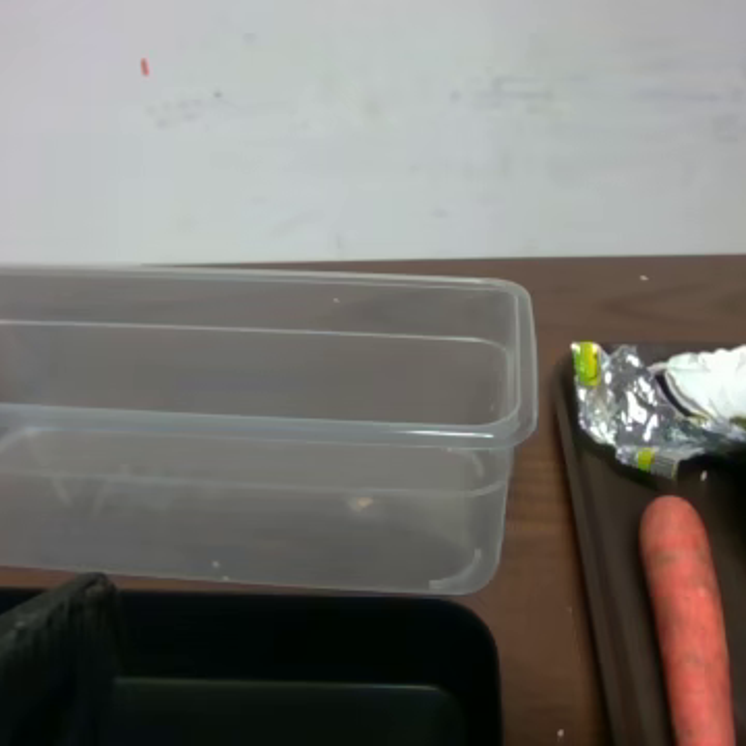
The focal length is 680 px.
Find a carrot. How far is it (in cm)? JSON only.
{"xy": [676, 550], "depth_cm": 28.3}
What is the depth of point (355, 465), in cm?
25.3
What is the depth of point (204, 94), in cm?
53.6
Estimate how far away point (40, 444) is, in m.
0.258
